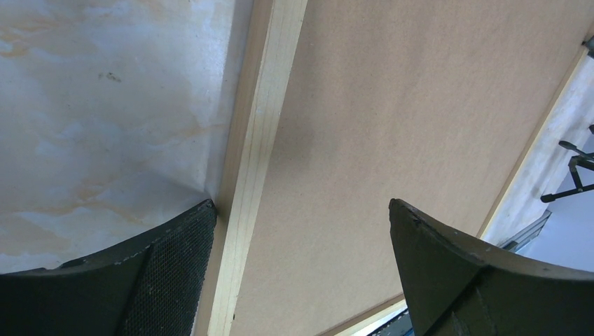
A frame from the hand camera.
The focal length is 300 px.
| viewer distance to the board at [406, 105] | 20 cm |
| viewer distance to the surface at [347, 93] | 16 cm |
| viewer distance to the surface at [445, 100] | 23 cm |
